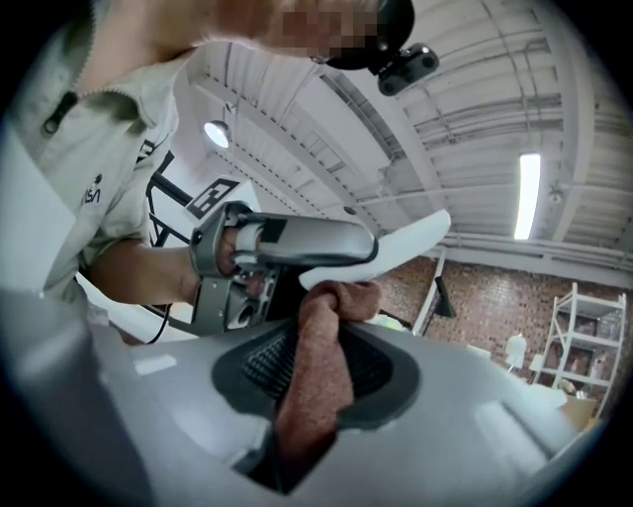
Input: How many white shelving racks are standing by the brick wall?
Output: One
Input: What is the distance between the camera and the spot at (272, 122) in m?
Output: 2.29 metres
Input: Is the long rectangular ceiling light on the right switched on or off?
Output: The long rectangular ceiling light is switched on.
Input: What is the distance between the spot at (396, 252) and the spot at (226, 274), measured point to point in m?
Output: 0.14 metres
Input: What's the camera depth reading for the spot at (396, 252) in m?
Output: 0.11 metres
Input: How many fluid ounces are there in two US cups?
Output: 16 fluid ounces
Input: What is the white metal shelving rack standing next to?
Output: A brick wall
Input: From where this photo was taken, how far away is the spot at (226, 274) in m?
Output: 0.11 metres
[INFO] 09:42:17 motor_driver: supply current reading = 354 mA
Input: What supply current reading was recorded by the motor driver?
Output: The recorded supply current reading was 354 mA.
